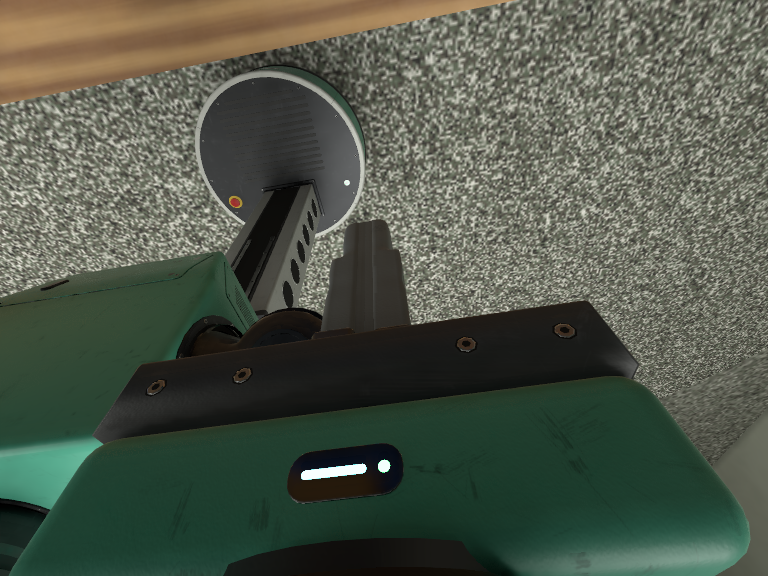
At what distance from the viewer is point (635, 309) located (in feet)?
6.63

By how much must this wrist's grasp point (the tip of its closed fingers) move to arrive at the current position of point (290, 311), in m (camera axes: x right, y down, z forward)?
(-0.078, 0.045, 0.141)

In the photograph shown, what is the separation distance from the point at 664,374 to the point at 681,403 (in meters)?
0.51

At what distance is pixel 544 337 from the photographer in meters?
0.07

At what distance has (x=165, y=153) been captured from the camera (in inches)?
54.28

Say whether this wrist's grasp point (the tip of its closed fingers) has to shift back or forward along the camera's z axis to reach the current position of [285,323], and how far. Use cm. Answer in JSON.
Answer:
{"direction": "forward", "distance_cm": 13.2}

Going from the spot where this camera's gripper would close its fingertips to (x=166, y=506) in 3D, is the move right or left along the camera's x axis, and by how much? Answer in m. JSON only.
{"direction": "left", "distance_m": 0.029}

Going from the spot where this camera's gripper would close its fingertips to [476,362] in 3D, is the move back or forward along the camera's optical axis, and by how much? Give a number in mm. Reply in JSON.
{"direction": "back", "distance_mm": 95}

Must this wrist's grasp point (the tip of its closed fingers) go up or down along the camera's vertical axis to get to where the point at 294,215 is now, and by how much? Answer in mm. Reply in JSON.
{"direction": "up", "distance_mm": 191}

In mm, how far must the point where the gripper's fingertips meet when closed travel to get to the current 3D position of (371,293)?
56

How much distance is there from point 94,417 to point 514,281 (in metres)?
1.87

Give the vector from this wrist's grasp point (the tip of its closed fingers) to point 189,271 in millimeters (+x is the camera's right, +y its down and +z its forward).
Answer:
(-217, 5, 224)

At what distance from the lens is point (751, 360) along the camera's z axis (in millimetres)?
2367

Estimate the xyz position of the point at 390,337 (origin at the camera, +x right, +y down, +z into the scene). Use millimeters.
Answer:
(2, 11, 78)

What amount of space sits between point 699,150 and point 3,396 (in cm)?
216.1

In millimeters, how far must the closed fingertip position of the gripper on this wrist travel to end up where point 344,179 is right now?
1108

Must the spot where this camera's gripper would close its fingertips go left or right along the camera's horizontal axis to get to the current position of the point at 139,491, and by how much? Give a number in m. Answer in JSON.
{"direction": "left", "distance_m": 0.035}

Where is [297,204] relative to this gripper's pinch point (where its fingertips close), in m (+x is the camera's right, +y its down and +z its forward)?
(-0.265, -0.239, 0.894)

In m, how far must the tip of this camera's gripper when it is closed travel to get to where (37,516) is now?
0.37

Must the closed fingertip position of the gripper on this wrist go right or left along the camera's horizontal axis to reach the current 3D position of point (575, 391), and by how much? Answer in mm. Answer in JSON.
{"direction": "right", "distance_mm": 41}
